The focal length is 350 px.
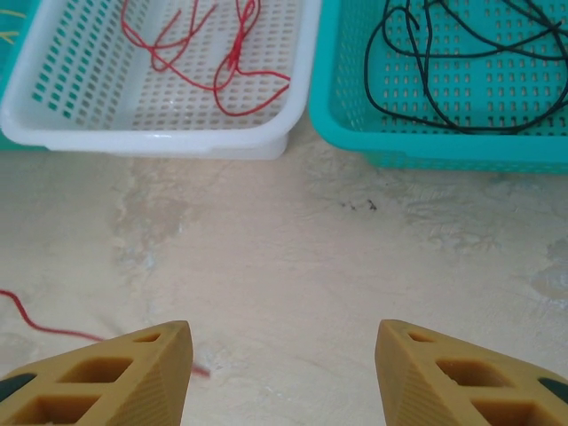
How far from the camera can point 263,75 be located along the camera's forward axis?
370mm

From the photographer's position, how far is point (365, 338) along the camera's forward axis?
276mm

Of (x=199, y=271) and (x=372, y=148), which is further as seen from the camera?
(x=199, y=271)

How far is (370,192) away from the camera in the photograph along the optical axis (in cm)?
31.2

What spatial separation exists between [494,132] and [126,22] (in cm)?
40.5

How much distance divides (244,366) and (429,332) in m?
0.24

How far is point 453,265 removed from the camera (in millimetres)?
279

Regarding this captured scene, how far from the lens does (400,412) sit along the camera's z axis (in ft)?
0.25

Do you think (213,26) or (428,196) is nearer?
(428,196)

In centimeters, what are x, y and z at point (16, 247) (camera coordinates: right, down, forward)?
(-29.0, 4.0, 37.9)

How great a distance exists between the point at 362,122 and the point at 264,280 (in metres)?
0.17

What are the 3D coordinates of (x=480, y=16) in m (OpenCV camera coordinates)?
(0.194, -0.190, 0.339)

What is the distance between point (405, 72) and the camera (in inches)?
13.28

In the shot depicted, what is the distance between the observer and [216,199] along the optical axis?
1.127 feet

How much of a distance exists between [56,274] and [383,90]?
37.8cm

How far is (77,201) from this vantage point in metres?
0.38
